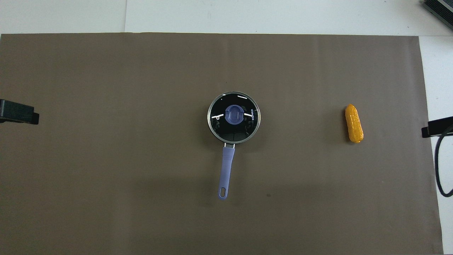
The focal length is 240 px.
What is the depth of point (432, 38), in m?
0.94
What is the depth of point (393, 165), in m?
0.86
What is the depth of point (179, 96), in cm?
89.5
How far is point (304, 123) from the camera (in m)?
0.89
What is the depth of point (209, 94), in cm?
89.4
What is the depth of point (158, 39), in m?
0.93
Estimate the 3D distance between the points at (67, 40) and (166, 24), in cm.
38.5
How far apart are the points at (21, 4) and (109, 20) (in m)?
0.36
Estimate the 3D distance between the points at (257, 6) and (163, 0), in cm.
37.0
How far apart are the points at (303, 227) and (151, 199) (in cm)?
53.5
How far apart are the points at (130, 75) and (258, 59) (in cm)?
48.0
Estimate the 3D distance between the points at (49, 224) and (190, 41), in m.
0.81
